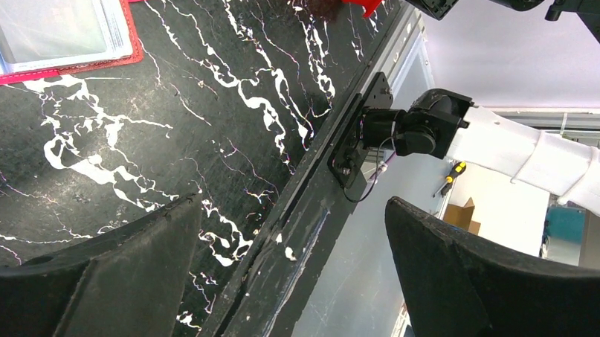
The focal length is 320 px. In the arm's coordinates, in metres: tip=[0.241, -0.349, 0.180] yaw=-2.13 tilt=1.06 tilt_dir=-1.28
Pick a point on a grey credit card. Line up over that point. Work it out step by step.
Grey credit card: at (45, 13)
Where the gripper would land: (134, 162)
Gap right in the image ≈ -0.052 m
Gap up in the image ≈ 0.097 m
Image right, in the arm's axes = (cos(yaw), sin(yaw)) = (cos(-2.13), sin(-2.13)) = (-0.531, -0.848)
Image up, in the arm's axes = (-sin(yaw), cos(yaw)) = (0.848, -0.531)
Move = gap right × image right + gap up × image up = -0.052 × (-0.531, -0.848) + 0.097 × (0.848, -0.531) = (0.110, -0.007) m
New position = tip + move = (0.241, -0.349) + (0.110, -0.007) = (0.351, -0.356) m
Distance to move = √(0.110² + (-0.007)²) = 0.110 m
Lined up to begin with (within 0.02 m)? 0.110 ≥ 0.02, so no
